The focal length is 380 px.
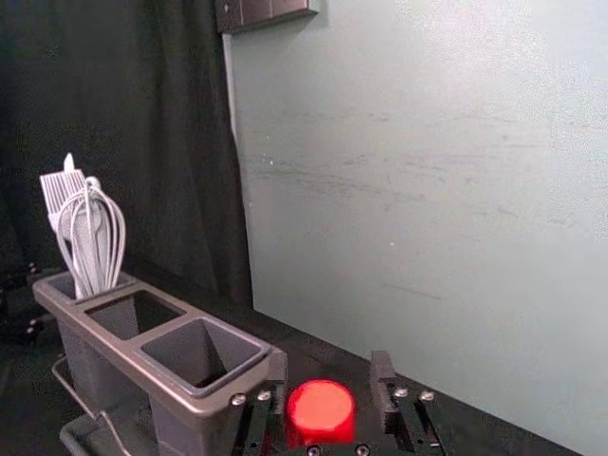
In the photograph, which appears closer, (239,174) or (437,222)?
(437,222)

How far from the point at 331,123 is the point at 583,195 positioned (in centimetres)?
43.4

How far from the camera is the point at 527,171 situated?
54.3 centimetres

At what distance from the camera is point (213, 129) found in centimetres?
89.2

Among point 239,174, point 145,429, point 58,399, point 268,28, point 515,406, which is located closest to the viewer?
point 145,429

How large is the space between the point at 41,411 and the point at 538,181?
681 mm

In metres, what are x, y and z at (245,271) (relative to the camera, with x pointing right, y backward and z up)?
(-0.154, -0.996, -0.113)

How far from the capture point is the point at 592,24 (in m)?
0.46

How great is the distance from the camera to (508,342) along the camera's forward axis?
2.048 ft

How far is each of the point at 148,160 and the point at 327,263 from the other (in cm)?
47.4

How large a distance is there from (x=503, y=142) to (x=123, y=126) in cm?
74.6

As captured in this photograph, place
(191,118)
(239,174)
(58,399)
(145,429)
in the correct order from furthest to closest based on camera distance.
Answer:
1. (239,174)
2. (191,118)
3. (58,399)
4. (145,429)

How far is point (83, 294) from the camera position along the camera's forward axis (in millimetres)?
305

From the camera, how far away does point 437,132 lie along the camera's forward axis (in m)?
0.61

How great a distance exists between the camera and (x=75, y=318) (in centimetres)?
24.8

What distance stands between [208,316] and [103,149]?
2.327 ft

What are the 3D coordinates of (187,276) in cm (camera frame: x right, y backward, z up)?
(-30.5, -98.4, -12.6)

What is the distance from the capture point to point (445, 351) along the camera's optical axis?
704 mm

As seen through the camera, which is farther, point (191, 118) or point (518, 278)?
point (191, 118)

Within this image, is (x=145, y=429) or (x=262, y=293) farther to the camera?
(x=262, y=293)

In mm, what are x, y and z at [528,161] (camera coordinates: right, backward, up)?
(327, -539, 97)

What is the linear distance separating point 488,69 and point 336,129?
0.932 ft

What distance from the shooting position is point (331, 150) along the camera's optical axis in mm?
755
